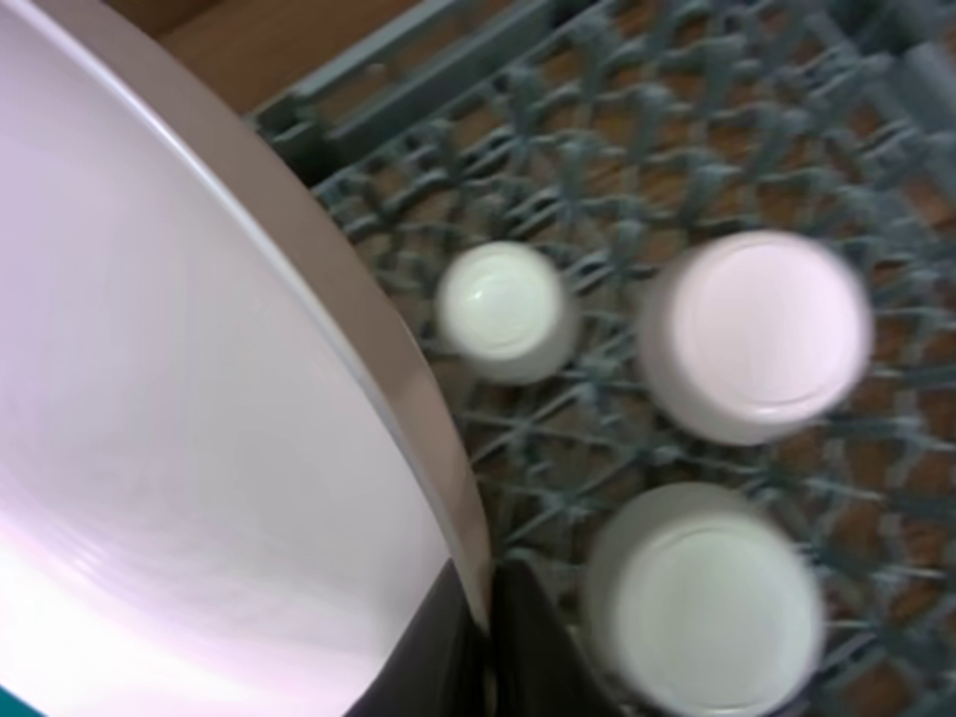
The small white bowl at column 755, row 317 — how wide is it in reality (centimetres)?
11.4 centimeters
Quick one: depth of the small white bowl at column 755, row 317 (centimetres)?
31.8 centimeters
